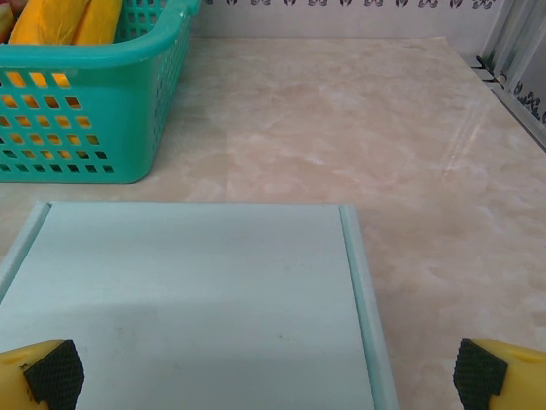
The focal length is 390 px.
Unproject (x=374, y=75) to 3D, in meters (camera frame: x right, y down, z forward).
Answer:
(0.098, -0.124, 0.377)

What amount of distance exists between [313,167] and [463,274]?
0.118m

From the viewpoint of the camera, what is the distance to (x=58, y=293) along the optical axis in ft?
0.495

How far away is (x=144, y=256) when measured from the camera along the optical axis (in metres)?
0.164

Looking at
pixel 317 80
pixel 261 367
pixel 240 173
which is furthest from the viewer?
pixel 317 80

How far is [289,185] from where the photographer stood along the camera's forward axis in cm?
26.3

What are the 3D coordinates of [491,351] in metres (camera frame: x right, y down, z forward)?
(0.046, 0.031, 0.081)

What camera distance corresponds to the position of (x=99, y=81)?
0.181 metres

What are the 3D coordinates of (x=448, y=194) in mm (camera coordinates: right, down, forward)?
(118, -7, 262)

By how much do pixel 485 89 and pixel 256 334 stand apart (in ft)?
1.127

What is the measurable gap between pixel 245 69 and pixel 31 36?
0.597 ft

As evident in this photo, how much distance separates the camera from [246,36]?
0.429m

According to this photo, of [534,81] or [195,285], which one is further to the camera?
[534,81]

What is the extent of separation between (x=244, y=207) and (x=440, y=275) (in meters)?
0.116

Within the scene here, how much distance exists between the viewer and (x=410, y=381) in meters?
0.173

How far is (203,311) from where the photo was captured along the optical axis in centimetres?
14.7

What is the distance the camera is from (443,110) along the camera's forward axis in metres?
0.338

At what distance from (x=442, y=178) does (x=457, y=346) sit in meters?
0.127

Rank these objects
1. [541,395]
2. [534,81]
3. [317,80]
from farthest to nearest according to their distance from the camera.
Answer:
1. [534,81]
2. [317,80]
3. [541,395]

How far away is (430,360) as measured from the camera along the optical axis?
0.180m

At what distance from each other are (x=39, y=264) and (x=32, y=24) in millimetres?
187

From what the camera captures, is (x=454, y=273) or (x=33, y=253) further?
(x=454, y=273)

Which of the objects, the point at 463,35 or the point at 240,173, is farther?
the point at 463,35
